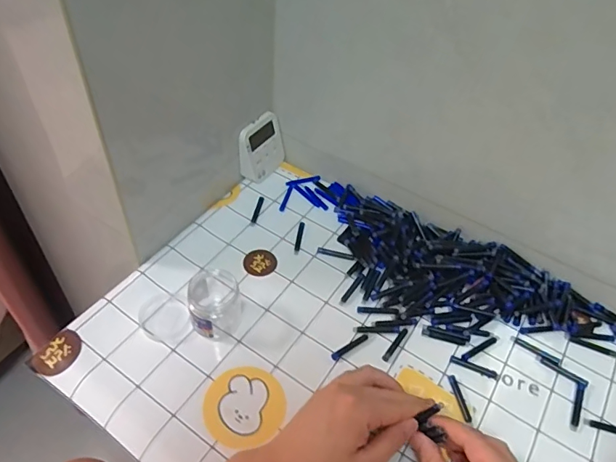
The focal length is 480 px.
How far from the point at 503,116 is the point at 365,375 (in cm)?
29.7

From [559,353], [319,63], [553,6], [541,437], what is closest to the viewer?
[553,6]

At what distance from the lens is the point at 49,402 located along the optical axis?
3.972 ft

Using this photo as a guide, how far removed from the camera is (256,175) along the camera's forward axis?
0.674m

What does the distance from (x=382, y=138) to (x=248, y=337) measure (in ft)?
0.990

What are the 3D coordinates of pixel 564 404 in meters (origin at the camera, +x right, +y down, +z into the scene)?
(0.257, 0.174, 0.491)

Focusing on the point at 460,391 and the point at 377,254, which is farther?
the point at 377,254

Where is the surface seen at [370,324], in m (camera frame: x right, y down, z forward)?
(0.068, 0.103, 0.532)

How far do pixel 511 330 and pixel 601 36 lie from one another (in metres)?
0.306

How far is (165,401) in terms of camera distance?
456mm

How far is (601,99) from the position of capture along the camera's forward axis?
435mm

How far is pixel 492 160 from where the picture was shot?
1.775ft

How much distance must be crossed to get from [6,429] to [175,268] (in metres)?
0.943

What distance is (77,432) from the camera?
123.9 cm

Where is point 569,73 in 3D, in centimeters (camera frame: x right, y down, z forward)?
(23.2, -14.0, 43.4)

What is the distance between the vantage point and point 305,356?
50.0 centimetres

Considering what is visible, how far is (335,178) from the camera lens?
0.687 m

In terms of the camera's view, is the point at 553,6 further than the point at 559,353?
No

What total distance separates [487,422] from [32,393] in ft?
3.751

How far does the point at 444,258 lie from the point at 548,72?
0.231 meters

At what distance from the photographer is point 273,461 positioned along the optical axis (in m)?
0.382

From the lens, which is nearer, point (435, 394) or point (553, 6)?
point (553, 6)

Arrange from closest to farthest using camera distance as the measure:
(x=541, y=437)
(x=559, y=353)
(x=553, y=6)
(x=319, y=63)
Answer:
(x=553, y=6)
(x=541, y=437)
(x=559, y=353)
(x=319, y=63)
